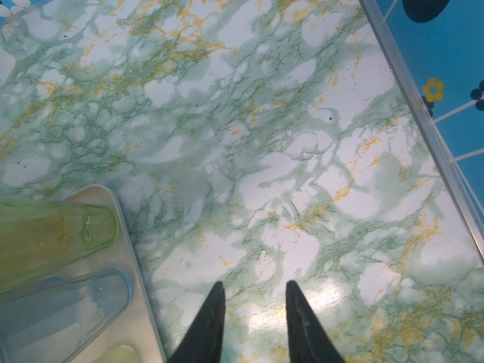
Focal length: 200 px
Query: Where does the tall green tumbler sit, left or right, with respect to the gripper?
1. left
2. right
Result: 1
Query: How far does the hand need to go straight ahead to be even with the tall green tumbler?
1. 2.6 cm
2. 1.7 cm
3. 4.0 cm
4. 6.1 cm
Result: 4
